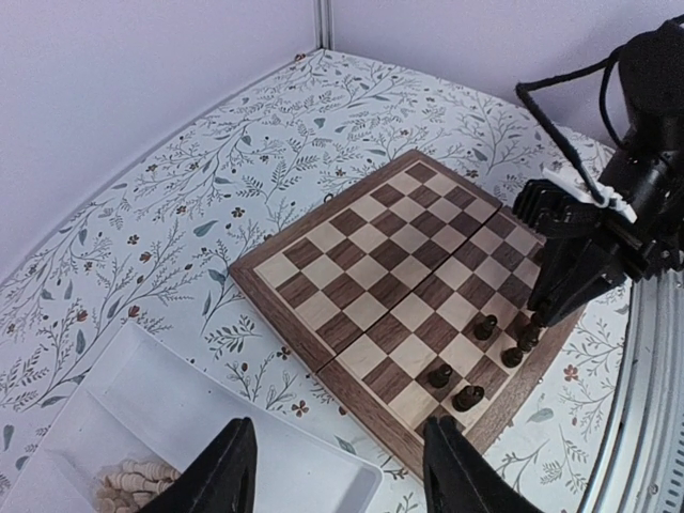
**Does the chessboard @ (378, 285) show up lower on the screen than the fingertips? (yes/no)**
No

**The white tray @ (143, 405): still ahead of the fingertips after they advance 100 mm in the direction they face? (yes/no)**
Yes

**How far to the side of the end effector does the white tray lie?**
Left 182 mm

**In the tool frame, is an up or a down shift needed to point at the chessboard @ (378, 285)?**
Down

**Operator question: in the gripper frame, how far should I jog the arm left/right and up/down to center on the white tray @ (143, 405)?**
Left 182 mm, then down 163 mm

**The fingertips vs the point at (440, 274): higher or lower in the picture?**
Lower

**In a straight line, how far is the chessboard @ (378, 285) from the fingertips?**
245 mm

